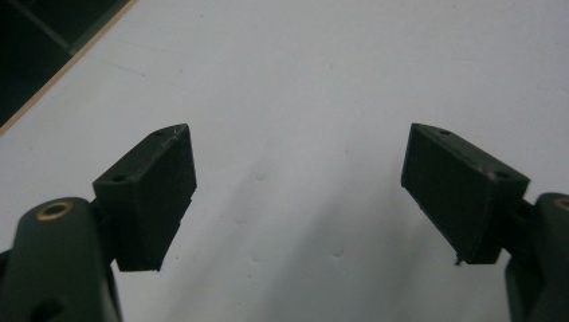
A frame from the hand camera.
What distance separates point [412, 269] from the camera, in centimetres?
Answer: ~14.7 centimetres
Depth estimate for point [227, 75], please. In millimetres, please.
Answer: ~269 millimetres
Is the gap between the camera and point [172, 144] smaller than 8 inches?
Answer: yep
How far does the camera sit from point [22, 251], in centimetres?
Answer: ~5.9 centimetres
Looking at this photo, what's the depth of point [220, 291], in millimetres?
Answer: ~163 millimetres
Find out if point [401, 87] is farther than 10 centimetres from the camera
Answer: yep
